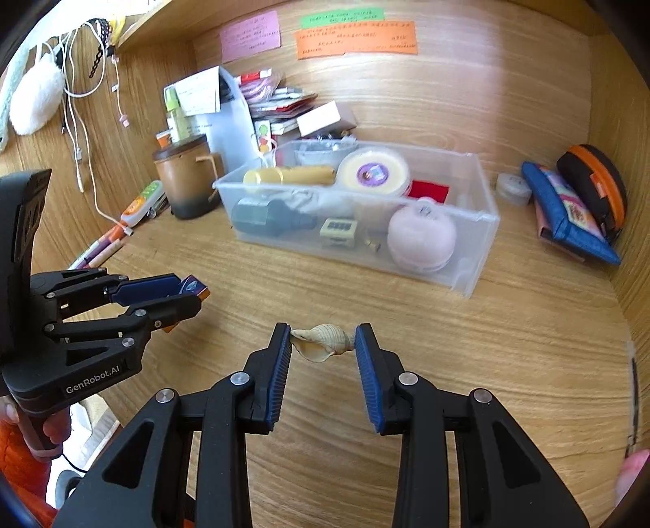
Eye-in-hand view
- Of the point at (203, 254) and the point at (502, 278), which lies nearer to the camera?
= point at (502, 278)
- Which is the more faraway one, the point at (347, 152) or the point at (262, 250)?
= point at (347, 152)
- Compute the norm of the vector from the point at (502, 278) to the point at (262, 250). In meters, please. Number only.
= 0.245
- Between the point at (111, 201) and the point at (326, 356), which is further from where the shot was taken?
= point at (111, 201)
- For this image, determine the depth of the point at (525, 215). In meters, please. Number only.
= 0.271
